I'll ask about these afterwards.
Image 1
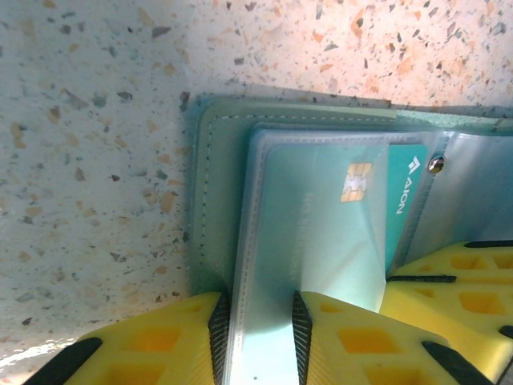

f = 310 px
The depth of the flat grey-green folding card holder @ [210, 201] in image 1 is 8 cm.
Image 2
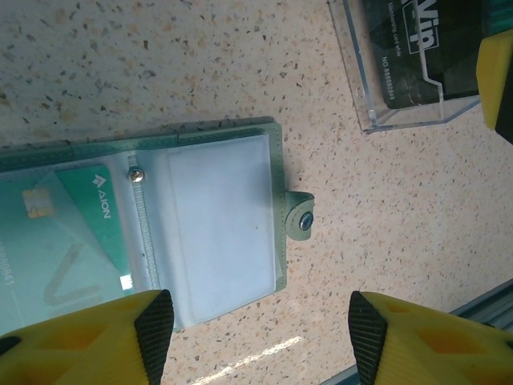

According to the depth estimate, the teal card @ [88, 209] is 12 cm from the camera.
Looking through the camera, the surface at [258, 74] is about 16 cm away.
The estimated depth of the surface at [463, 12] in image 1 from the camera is 9 cm.
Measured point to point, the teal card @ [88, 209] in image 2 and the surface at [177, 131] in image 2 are 5 cm apart.
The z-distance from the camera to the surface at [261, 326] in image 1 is 10 cm.
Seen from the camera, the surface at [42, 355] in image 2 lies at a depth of 6 cm.
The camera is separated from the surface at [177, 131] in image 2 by 15 cm.
